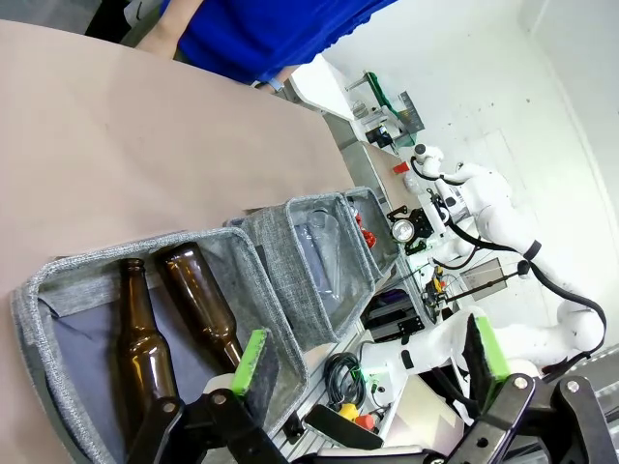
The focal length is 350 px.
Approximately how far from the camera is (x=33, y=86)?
11.47 inches

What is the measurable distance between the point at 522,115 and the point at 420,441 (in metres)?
3.217

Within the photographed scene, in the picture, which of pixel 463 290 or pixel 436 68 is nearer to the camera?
pixel 463 290

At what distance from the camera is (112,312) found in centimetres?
31.0

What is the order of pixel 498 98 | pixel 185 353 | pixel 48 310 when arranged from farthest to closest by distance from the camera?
1. pixel 498 98
2. pixel 185 353
3. pixel 48 310

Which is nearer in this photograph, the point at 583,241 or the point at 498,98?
the point at 583,241

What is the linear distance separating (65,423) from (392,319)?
7.773 feet

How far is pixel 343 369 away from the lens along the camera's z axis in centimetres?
88.8

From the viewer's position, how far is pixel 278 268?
0.482m

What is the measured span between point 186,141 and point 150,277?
24.7 centimetres

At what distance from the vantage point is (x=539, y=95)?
2.757 meters

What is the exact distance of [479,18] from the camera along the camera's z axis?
2648 millimetres

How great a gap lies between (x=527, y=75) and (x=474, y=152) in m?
1.020

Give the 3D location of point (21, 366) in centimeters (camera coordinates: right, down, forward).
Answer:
(-24.4, 11.0, 21.0)

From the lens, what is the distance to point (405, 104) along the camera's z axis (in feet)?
7.933

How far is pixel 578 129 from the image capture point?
2574 mm

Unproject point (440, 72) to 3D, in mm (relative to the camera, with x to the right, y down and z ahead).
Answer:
(1394, -1756, 3268)

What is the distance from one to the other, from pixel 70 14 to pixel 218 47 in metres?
1.177

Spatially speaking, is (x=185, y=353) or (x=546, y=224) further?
(x=546, y=224)

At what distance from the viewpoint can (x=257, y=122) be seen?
74.6 centimetres

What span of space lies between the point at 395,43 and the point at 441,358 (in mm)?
3003

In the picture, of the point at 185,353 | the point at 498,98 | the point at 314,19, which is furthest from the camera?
the point at 498,98

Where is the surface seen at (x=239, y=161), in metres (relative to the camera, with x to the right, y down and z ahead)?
(-0.128, -0.138, 0.625)
